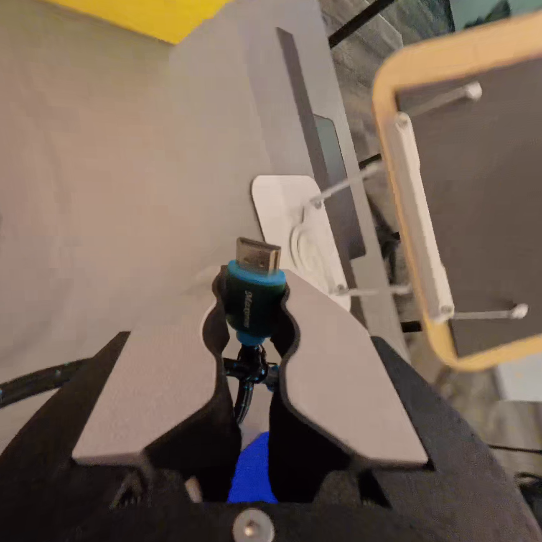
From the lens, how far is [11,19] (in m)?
0.26

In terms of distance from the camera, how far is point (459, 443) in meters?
0.07

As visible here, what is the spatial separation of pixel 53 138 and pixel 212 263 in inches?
6.83

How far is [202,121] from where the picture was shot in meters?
0.40

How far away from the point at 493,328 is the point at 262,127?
37.6 centimetres

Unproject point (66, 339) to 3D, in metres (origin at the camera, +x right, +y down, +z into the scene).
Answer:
(-0.152, 0.051, 0.237)

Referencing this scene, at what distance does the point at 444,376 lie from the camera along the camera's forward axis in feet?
9.85

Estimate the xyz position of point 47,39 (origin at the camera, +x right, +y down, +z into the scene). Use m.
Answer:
(-0.181, -0.185, 0.278)

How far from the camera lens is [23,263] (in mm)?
229

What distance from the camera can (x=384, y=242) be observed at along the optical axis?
2.09 meters

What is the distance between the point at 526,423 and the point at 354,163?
5.36 metres

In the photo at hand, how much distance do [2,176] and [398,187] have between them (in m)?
0.34

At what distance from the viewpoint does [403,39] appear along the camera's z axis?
13.034ft

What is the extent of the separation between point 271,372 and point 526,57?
445mm

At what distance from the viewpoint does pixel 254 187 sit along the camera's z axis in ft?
1.43

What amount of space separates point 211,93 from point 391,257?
1926mm

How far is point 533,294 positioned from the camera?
1.216 feet

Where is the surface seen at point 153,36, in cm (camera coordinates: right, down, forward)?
(-12.2, -23.6, 35.8)
